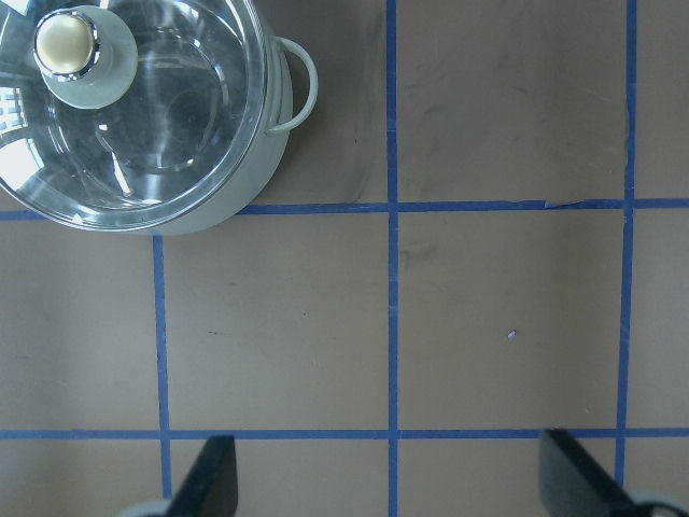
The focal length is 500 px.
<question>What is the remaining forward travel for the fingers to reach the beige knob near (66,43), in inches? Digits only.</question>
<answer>6.6</answer>
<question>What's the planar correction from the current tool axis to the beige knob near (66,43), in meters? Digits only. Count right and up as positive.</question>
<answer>[-0.189, 0.179]</answer>
